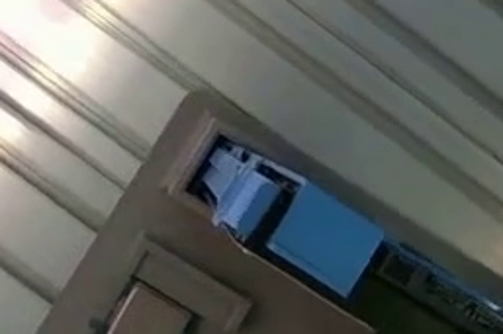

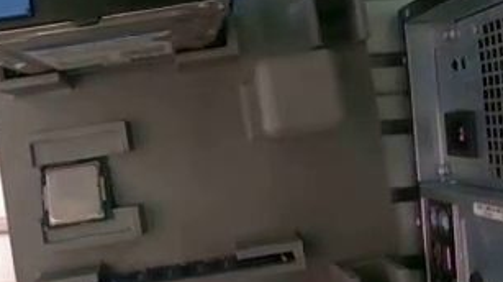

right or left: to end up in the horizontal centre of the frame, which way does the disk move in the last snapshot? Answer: right
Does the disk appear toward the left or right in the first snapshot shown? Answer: right
